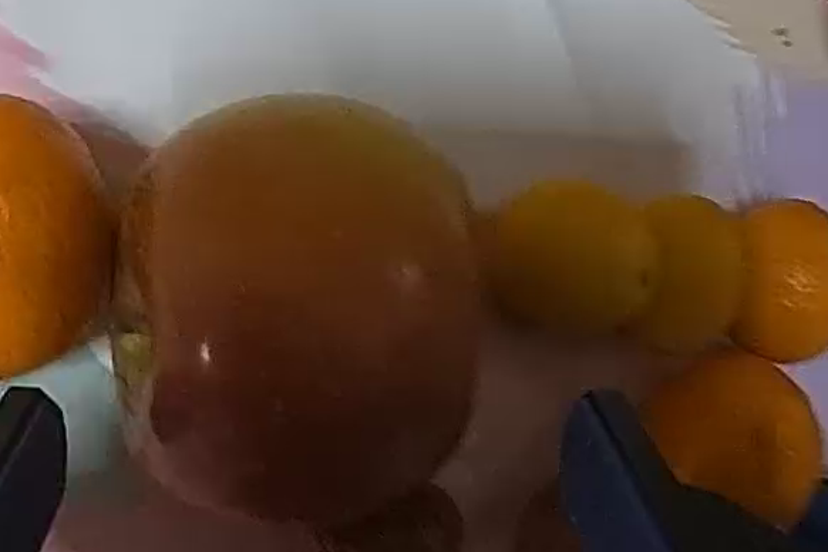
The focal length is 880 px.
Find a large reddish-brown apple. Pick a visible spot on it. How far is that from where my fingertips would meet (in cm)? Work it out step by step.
Where the fingertips would meet: pixel (299, 409), depth ~ 13.1 cm
Large reddish-brown apple: pixel (295, 246), depth ~ 11.0 cm
Forward = object depth - fingertip depth = 11.0 - 13.1 = -2.1 cm
Right of the fingertips ~ -0.1 cm
Down from the fingertips ~ -2.7 cm
Straight-line distance = sqrt(forward**2 + right**2 + down**2) = sqrt((-2.1)**2 + (-0.1)**2 + (-2.7)**2) = 3.4 cm
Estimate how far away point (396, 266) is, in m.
0.114
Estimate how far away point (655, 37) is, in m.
0.220
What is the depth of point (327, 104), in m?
0.128
